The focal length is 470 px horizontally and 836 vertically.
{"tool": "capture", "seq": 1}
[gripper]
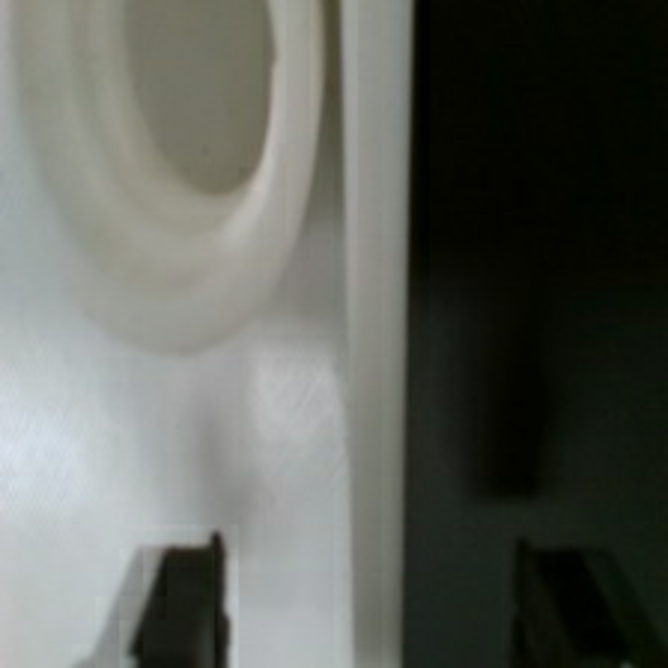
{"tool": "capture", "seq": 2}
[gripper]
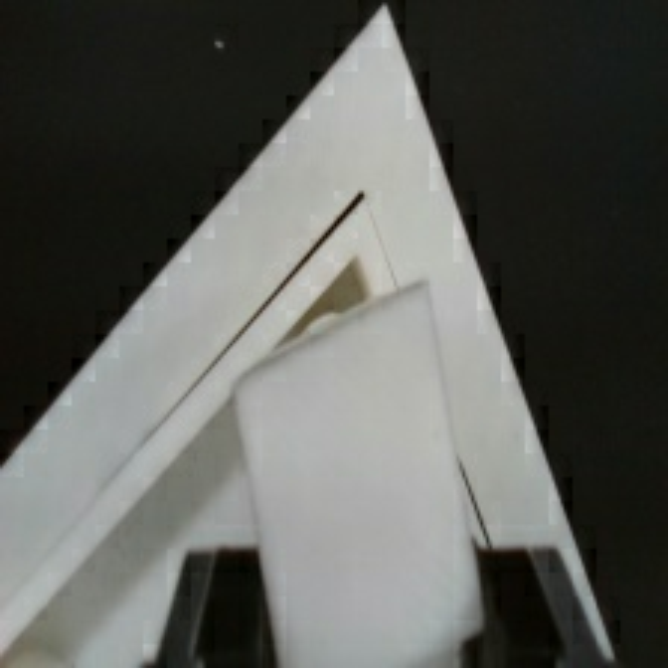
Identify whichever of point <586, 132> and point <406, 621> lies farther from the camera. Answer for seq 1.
Point <406, 621>

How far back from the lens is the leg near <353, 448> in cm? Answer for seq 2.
Roughly 7.4 centimetres

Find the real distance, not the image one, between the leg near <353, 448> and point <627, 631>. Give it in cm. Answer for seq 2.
Roughly 14.1 centimetres

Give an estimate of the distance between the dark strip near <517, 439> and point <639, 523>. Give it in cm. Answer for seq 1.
Roughly 2.9 centimetres

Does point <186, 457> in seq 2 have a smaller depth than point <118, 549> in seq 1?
No

